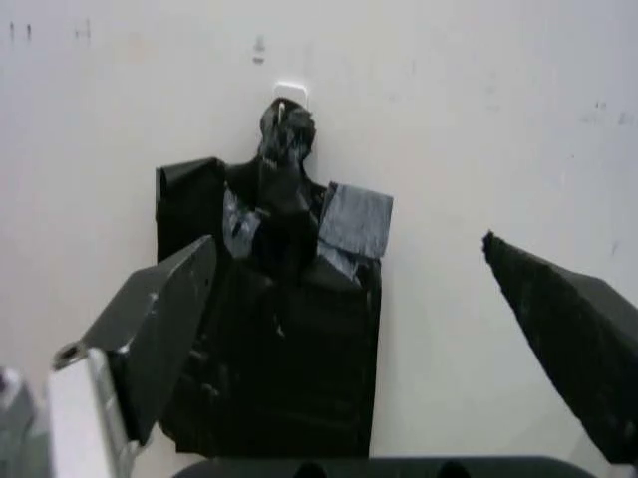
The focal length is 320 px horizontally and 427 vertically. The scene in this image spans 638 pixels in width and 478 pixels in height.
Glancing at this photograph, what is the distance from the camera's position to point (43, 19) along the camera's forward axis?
492 mm

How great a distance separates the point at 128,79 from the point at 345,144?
1.106ft

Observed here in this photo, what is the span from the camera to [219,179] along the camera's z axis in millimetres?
421

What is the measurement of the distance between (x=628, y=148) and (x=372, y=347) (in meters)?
0.370

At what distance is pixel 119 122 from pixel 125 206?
0.317 ft

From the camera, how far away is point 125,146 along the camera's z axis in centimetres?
49.6

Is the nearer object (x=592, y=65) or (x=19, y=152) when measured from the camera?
(x=592, y=65)

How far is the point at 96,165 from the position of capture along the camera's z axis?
0.506 m

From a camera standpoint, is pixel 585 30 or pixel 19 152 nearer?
pixel 585 30

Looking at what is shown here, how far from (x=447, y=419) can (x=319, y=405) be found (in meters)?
0.192

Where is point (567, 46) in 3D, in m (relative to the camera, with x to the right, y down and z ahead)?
(0.315, -0.182, 0.396)

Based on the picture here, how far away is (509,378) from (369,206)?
28.9 cm

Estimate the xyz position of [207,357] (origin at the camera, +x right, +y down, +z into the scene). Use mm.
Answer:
(-153, 124, 460)

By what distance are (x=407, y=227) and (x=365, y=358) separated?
0.479ft

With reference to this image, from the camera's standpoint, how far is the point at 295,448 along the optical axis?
1.470ft

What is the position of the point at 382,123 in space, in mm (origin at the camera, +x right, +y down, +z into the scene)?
(92, -119, 438)

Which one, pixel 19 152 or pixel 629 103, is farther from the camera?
pixel 19 152

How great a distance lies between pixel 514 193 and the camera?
0.422 metres

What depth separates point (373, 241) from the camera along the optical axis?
0.329 meters

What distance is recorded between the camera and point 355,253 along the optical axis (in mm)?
323

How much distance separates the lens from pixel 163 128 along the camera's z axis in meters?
0.484
